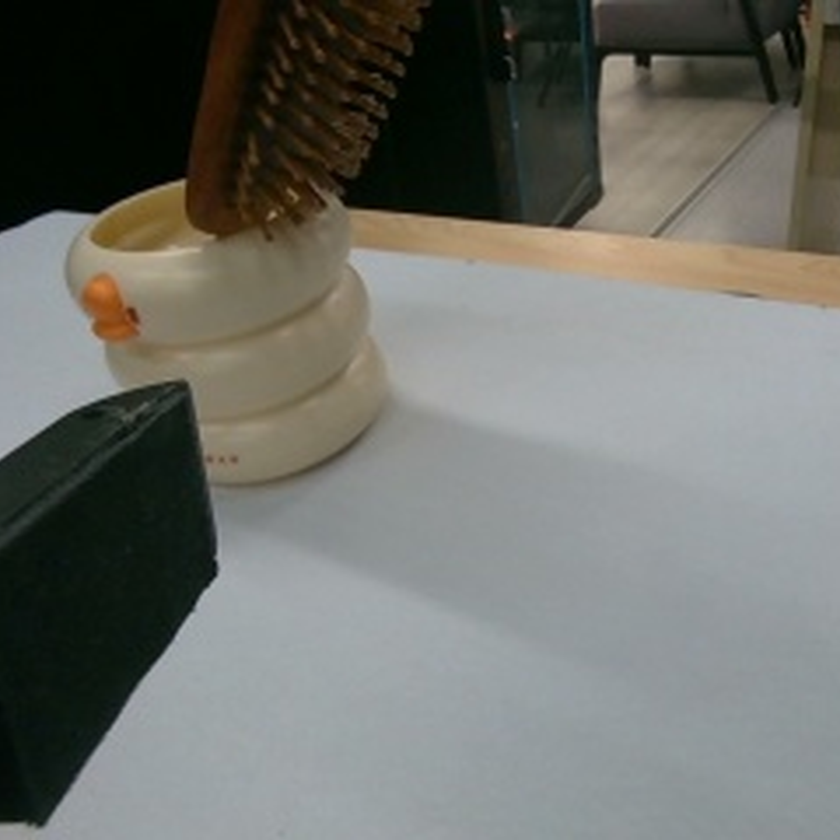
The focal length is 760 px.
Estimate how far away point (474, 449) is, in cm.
30.9
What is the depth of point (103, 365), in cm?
39.9
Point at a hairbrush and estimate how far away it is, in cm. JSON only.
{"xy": [306, 57], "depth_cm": 21.8}
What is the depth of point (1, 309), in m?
0.47
